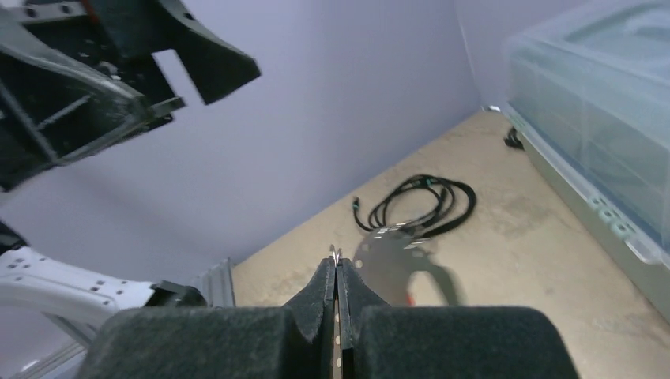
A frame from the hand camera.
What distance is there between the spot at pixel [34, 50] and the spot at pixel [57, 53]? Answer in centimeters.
Approximately 1.0 cm.
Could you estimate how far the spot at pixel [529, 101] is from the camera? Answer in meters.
That's 0.454 m.
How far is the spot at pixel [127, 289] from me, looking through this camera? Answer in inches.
17.3 in from the camera.
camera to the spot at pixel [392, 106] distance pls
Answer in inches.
Approximately 31.6 in.
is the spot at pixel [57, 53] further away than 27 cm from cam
no
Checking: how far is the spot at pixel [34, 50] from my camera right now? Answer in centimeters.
Around 18.0 cm.
